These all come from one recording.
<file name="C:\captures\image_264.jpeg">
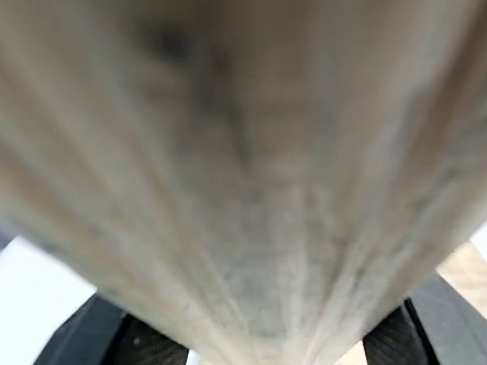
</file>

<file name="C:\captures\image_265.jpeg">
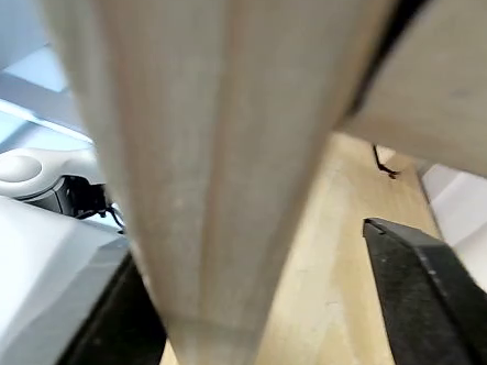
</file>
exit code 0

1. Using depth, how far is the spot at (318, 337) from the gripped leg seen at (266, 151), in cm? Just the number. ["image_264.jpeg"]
4.9
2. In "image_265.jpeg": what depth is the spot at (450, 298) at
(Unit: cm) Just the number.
5.6
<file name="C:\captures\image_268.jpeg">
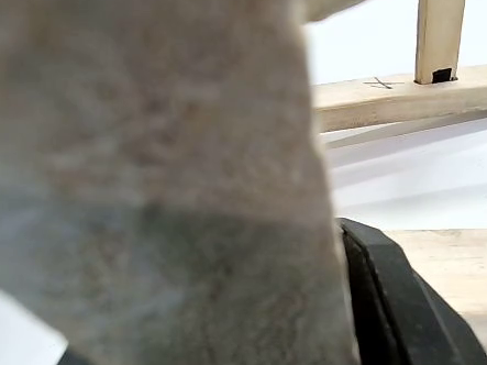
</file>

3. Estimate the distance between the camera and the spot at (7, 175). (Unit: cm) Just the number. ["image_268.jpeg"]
4.3
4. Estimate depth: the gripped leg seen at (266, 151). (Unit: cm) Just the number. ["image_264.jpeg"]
3.6
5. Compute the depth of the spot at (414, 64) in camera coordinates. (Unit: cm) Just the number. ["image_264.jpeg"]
3.1
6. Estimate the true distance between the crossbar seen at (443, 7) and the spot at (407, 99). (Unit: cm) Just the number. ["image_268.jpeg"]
5.7
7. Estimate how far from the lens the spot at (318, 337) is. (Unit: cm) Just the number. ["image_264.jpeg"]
6.7
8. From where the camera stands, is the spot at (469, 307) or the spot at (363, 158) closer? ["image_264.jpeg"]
spot at (363, 158)
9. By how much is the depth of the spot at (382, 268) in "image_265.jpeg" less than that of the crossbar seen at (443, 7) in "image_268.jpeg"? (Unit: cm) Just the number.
12.6
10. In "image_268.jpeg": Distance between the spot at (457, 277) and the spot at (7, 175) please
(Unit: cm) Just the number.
11.4
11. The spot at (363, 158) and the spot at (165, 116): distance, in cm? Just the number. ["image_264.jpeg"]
2.1
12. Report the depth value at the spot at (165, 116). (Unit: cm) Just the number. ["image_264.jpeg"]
3.5
